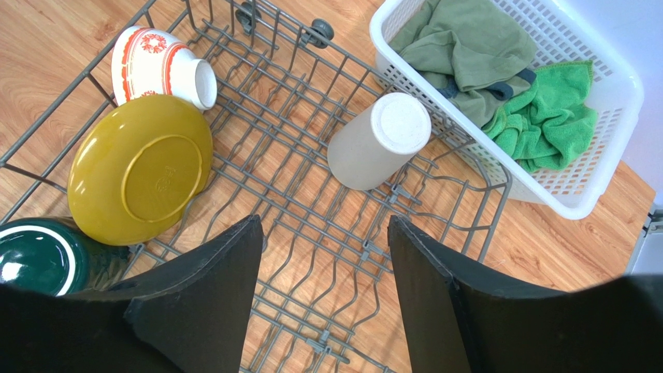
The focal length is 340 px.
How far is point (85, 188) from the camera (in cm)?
25.4
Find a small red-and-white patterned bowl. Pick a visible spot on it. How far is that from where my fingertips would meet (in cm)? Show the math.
Where the fingertips would meet: at (325, 223), depth ~ 14.9 cm
Small red-and-white patterned bowl: at (156, 66), depth ~ 29.8 cm
Ahead = object depth - fingertip depth = 29.8 - 14.9 = 14.9 cm
Right of the fingertips ~ -15.3 cm
Down from the fingertips ~ -12.4 cm
Distance = sqrt(ahead**2 + right**2 + down**2) = sqrt(14.9**2 + (-15.3)**2 + (-12.4)**2) = 24.7 cm
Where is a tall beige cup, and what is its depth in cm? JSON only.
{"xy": [378, 140], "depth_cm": 30.0}
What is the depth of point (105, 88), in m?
0.385
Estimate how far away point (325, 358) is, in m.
0.386
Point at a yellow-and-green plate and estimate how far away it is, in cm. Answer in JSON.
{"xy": [140, 179], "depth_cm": 28.7}
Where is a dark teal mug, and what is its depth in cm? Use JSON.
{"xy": [34, 260], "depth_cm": 26.0}
